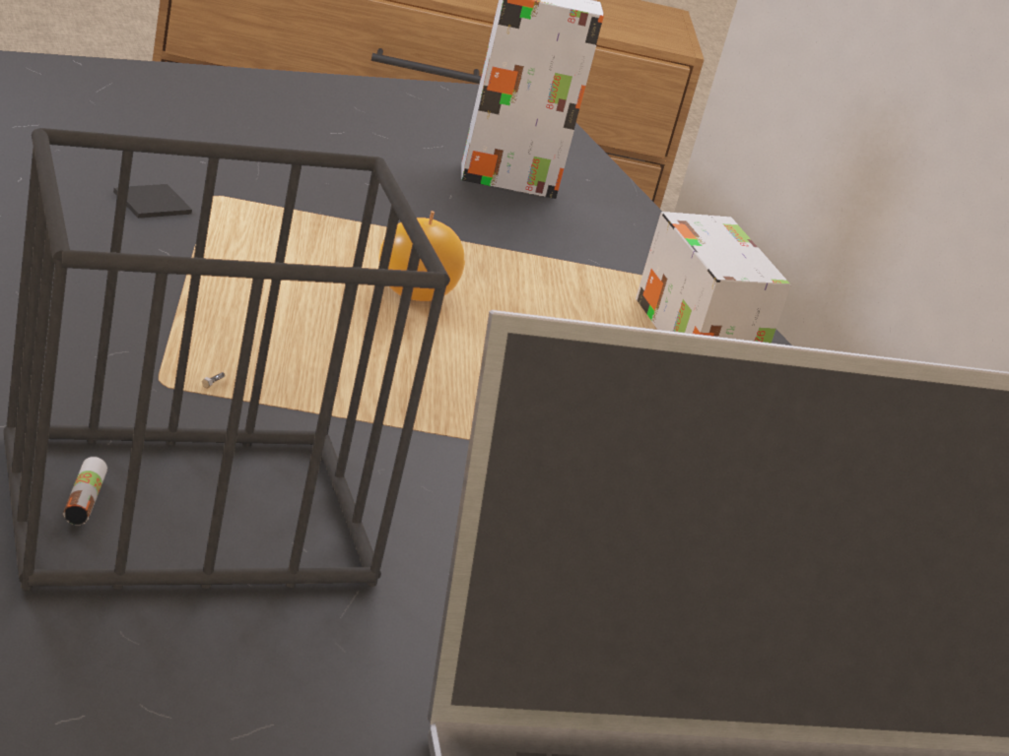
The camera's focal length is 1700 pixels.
Seen from the camera, the box at (x=531, y=94) lies at a depth of one hundred forty-six centimetres.
The camera is separated from the spot at pixel (x=578, y=86) by one hundred forty-six centimetres.
The estimated depth of the battery at (x=85, y=491) from the camera is ninety-six centimetres.
